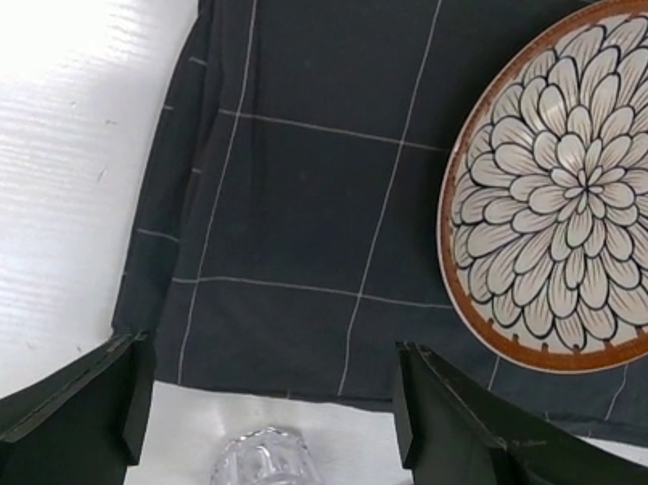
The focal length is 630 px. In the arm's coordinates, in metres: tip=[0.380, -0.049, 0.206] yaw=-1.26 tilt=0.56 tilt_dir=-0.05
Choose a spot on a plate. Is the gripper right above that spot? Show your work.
Plate: at (621, 158)
Going straight down, the gripper lands at: (207, 195)
Error right in the image ≈ 0.233 m
Error up in the image ≈ 0.010 m
Image right, in the arm's axes = (cos(yaw), sin(yaw)) = (cos(-1.26), sin(-1.26)) = (0.306, -0.952)
Image up, in the arm's axes = (-sin(yaw), cos(yaw)) = (0.952, 0.306)
Move = error right * image right + error up * image up = 0.233 * (0.306, -0.952) + 0.010 * (0.952, 0.306) = (0.081, -0.219) m
Target = tip + move = (0.380, -0.049) + (0.081, -0.219) = (0.461, -0.268) m
Length of the move = sqrt(0.081^2 + (-0.219)^2) = 0.233 m
Lined up (within 0.02 m)? 0.233 >= 0.02, so no
